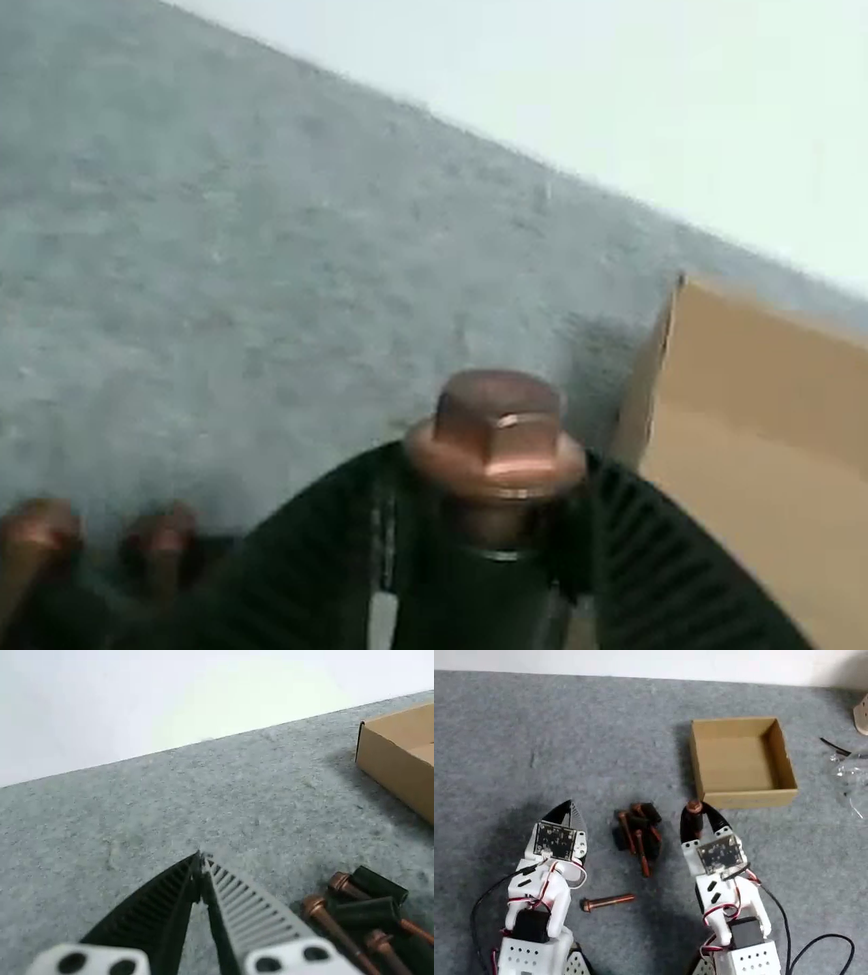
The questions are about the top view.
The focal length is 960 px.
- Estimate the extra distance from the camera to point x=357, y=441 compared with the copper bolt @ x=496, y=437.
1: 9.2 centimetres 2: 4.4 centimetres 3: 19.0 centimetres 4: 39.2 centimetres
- 3: 19.0 centimetres
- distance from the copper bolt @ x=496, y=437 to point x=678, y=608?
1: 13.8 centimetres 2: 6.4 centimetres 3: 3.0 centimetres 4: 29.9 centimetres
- 3: 3.0 centimetres
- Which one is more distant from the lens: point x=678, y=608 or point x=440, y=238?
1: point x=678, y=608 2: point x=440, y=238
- 2: point x=440, y=238
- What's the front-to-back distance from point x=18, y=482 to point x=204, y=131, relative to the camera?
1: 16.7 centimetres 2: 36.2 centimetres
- 1: 16.7 centimetres
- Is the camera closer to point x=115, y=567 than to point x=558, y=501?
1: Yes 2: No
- 2: No
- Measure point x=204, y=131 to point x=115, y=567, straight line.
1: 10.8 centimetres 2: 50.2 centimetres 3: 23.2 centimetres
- 3: 23.2 centimetres
